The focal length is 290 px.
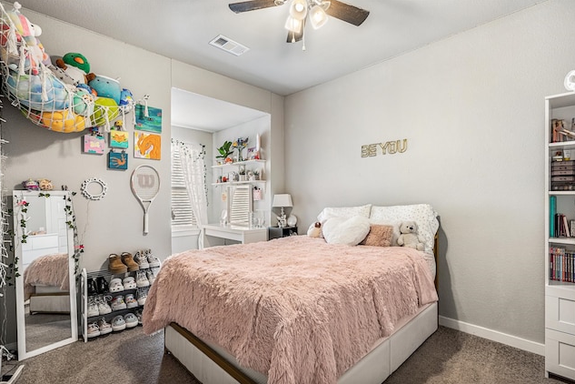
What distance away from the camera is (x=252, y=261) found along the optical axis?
2009 millimetres

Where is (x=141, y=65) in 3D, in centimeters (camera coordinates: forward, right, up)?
(300, -151, 130)

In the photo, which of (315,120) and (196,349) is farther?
(315,120)

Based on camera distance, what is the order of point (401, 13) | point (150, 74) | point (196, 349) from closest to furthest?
point (196, 349), point (401, 13), point (150, 74)

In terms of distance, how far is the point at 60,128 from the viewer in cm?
224

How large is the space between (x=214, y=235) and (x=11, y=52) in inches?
122

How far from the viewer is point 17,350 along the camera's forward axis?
215 cm

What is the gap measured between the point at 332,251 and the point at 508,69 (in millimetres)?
2095

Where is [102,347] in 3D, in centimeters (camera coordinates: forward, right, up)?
(233, -149, -125)

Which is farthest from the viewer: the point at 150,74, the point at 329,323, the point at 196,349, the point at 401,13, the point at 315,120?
the point at 315,120

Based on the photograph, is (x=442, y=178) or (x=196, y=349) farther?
(x=442, y=178)

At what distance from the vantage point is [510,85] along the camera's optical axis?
2.39m

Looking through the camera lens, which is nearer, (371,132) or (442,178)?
(442,178)

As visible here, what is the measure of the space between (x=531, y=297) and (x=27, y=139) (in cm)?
424

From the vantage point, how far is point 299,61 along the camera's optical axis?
321 centimetres

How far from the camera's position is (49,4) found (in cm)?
229

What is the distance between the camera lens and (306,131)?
404 cm

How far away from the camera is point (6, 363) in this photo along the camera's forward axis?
81.9 inches

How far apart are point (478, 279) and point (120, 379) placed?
9.47 feet

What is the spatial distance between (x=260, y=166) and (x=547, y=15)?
132 inches

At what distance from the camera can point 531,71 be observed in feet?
7.51

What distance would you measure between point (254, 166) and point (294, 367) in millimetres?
3486

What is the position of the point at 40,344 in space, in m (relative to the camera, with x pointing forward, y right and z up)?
(2.24, -1.91, -1.17)
